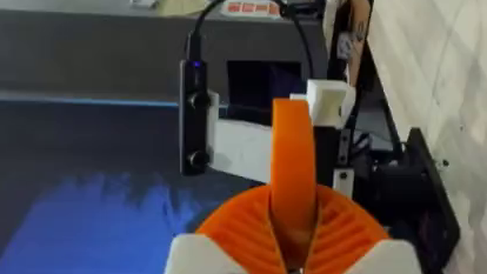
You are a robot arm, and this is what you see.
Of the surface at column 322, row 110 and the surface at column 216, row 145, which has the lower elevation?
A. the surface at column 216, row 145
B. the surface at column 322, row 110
B
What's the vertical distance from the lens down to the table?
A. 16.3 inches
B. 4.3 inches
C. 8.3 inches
C
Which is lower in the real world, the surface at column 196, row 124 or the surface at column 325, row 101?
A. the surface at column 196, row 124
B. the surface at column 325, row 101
B
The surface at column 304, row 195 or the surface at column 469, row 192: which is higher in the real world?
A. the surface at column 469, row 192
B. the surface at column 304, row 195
B
